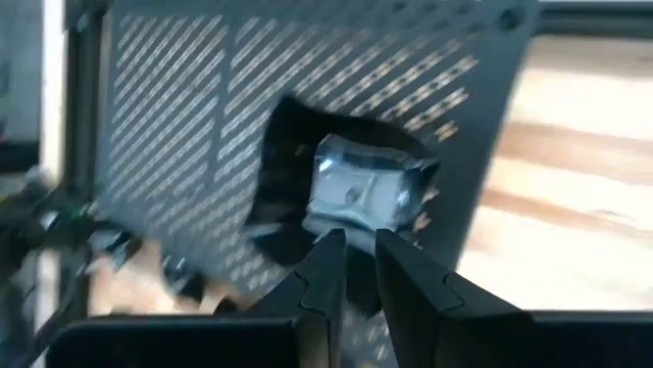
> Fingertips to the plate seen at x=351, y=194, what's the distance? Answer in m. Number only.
0.06
